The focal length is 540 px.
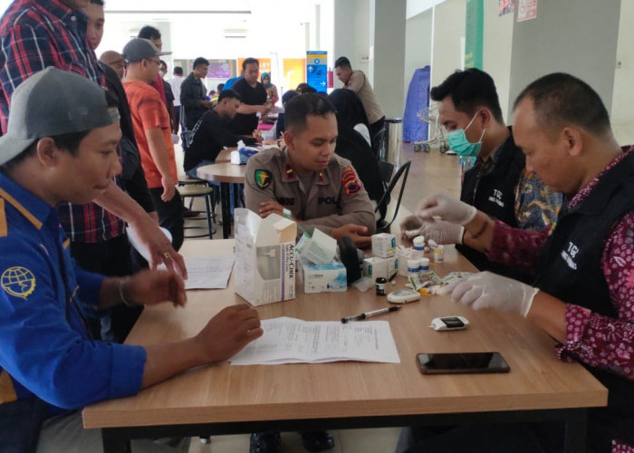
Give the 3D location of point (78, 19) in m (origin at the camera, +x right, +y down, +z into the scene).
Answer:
(-0.75, -0.65, 1.70)

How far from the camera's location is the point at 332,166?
228cm

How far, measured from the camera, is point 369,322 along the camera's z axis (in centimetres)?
131

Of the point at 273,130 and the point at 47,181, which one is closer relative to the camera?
the point at 47,181

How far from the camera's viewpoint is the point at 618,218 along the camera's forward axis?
110 cm

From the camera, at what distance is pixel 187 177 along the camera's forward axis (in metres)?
5.03

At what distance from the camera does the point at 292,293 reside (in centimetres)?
146

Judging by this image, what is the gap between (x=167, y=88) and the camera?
7793 mm

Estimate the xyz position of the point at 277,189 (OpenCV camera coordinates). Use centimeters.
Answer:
(-16, -15, 221)

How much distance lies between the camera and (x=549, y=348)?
1163 millimetres

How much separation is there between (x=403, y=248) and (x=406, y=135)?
1026 centimetres

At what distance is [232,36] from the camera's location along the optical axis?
18203 millimetres

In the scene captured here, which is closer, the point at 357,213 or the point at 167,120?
the point at 357,213

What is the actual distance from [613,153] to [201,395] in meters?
1.04

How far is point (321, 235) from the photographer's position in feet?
5.13

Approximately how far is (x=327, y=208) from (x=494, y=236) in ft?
2.56

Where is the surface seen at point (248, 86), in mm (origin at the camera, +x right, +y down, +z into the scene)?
(-851, -1742, 6715)

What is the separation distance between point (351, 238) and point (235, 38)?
1796cm

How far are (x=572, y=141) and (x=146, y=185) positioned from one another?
168 centimetres

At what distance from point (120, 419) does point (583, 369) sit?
89cm

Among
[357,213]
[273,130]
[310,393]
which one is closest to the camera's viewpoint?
[310,393]

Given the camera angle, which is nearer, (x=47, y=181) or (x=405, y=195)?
(x=47, y=181)

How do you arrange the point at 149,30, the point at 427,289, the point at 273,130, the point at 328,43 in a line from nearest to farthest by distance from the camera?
the point at 427,289 → the point at 149,30 → the point at 273,130 → the point at 328,43
